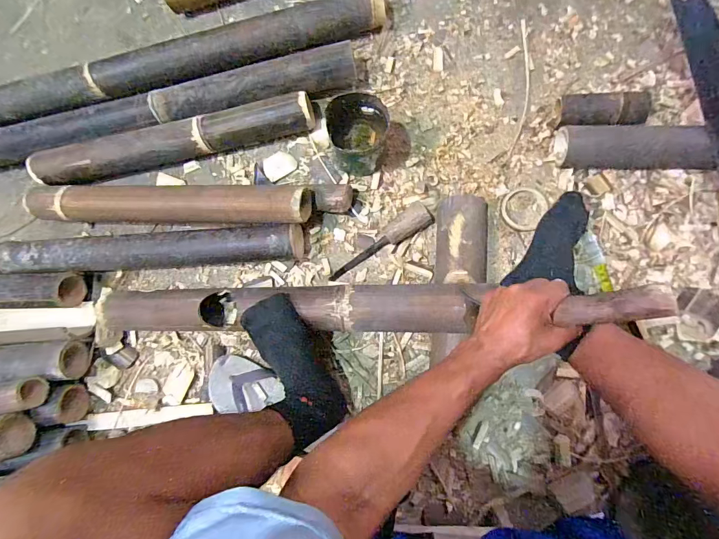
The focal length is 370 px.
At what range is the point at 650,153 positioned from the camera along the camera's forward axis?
59.4 centimetres

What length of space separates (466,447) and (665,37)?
0.768 metres

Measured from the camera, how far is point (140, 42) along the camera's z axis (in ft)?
2.354

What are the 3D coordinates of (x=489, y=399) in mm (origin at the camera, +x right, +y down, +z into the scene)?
(212, 211, 612)

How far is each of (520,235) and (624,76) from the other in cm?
32.6

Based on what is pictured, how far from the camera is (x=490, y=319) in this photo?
441 mm

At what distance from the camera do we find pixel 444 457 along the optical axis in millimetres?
611

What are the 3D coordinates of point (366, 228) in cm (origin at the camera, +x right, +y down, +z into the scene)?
(1.3, -7.5, 66.4)

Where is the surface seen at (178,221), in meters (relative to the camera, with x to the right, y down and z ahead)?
(-0.330, -0.089, 0.675)

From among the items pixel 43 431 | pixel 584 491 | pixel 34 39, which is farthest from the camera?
pixel 34 39

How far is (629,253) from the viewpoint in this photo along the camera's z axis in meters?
0.597

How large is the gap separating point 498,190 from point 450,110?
17.2cm

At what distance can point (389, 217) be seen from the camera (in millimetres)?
662

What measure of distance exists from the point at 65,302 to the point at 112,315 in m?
0.087

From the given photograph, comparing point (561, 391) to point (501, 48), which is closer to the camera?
point (561, 391)

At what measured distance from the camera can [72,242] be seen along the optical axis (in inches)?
26.39

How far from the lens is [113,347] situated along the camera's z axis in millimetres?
693

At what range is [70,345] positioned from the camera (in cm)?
66.3

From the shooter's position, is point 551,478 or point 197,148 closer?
point 551,478

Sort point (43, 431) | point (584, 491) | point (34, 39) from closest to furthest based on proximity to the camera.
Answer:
point (584, 491), point (43, 431), point (34, 39)

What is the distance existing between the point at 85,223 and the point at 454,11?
80.6 centimetres

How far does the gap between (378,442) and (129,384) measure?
1.879 ft

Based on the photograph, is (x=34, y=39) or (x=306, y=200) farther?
(x=34, y=39)
